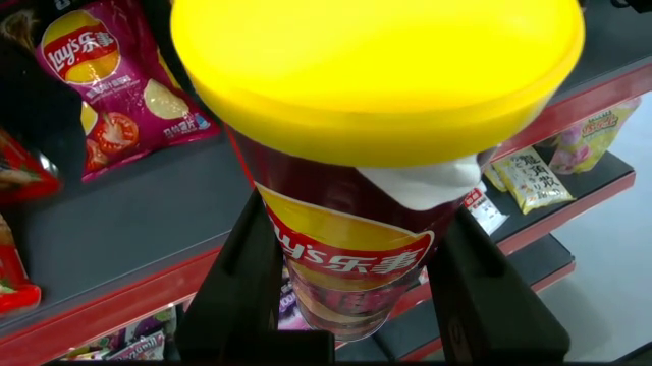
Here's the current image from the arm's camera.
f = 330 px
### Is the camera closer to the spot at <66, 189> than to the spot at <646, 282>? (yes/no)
yes

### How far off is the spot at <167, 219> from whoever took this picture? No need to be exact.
~0.34 m

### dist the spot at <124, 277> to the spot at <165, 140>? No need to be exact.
~0.17 m

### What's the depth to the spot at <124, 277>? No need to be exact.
~0.30 m

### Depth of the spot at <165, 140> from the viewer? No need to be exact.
~0.40 m

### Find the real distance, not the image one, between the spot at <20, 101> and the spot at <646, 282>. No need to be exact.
~1.79 m

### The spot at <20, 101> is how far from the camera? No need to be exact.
~0.44 m

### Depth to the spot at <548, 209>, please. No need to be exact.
~0.77 m

